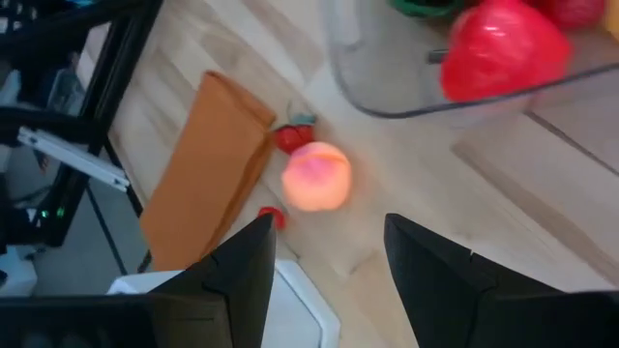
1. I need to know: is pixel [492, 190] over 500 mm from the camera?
No
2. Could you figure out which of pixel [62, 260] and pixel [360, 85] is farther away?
Pixel [62, 260]
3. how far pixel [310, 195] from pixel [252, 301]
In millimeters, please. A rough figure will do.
156 mm
